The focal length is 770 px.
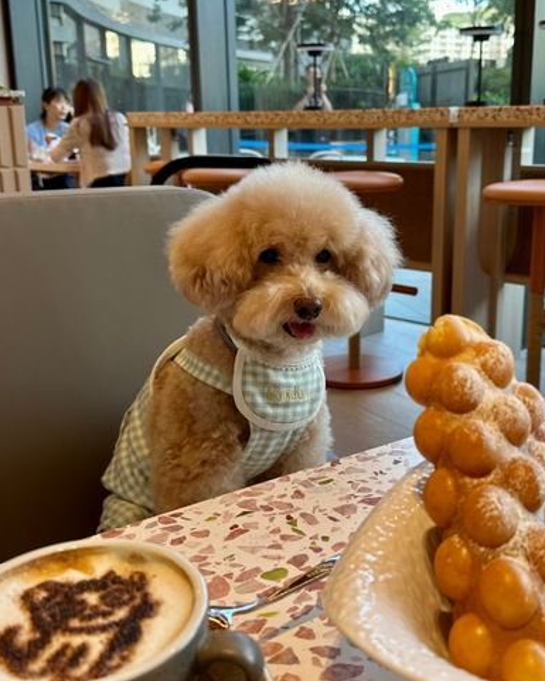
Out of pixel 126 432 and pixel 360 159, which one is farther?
pixel 360 159

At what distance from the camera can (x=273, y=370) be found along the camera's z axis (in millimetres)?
1190

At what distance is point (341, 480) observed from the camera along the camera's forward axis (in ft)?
2.52

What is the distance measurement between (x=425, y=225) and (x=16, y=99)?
6.47ft

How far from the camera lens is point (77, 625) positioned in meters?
0.38

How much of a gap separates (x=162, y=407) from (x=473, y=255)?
7.48 ft

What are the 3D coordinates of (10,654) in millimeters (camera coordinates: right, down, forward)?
(-119, 143, 365)

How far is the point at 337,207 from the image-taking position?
130cm

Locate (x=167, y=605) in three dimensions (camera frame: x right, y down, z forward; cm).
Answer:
(-5, 13, 40)

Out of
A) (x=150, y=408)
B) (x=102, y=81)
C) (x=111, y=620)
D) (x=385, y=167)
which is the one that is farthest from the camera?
(x=102, y=81)

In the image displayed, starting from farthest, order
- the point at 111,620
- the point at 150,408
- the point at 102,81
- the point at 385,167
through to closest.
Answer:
the point at 102,81, the point at 385,167, the point at 150,408, the point at 111,620

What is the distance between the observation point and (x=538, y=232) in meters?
2.40

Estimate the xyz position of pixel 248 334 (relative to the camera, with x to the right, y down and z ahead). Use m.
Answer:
(-0.04, -0.01, 1.18)

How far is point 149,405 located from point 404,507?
0.75 metres

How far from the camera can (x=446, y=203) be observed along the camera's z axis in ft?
9.80

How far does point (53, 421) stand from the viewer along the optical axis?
3.85 feet

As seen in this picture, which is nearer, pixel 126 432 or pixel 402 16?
pixel 126 432

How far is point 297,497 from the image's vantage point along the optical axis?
2.41 ft

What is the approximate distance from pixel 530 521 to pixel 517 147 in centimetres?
298

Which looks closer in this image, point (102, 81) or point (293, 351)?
point (293, 351)

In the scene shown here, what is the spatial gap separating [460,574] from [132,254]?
94 cm

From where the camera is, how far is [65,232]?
116 centimetres

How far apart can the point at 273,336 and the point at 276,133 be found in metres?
3.26
